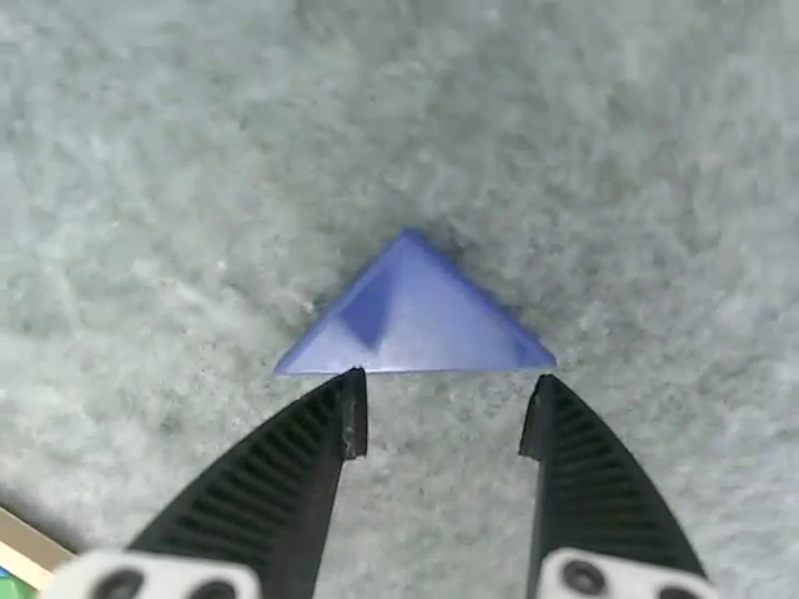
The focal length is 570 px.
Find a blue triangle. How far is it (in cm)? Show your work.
Pixel: (412, 320)
Opposite edges: (411, 230), (414, 371)
Span in pixels = √((414 - 411)² + (371 - 230)²) = 141 px
Real span ≈ 3.4 cm
Distance = focal length · real span / span in pixels = 570 · 3.4 / 141 = 13.7 cm
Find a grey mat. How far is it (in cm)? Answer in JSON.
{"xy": [150, 151], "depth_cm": 12.4}
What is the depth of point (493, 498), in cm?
16.1
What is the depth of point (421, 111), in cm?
11.6
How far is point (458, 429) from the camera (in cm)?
15.1
